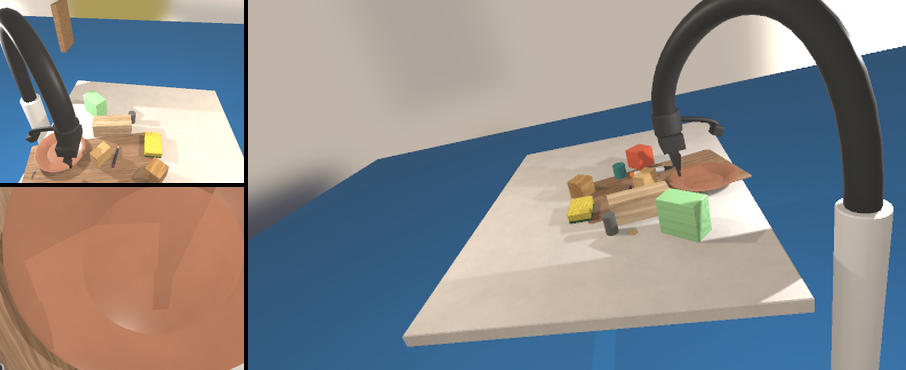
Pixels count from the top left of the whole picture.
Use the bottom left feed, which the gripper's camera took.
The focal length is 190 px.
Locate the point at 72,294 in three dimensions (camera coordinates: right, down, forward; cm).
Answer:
(-3.1, 1.0, 12.0)

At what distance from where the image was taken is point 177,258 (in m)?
0.12

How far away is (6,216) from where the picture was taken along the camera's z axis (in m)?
0.09

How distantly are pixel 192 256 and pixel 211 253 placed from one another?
0.036 feet

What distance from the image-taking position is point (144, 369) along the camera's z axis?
0.14 metres

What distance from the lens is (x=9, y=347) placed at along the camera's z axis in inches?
5.83

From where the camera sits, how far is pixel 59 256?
0.11m

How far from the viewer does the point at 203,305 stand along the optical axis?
0.430ft

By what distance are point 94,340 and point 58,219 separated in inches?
3.23

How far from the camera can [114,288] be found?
12.3 cm

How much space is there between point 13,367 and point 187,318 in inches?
5.67

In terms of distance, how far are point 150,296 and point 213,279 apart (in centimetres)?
4.2

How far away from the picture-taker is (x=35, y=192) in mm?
86

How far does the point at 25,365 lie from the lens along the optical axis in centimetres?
15.7

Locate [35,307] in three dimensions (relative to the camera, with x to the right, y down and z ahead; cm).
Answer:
(-5.1, 1.7, 11.3)

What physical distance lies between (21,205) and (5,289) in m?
0.06

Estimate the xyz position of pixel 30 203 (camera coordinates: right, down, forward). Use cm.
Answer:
(-4.2, -3.4, 8.8)

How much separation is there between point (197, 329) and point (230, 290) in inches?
1.38
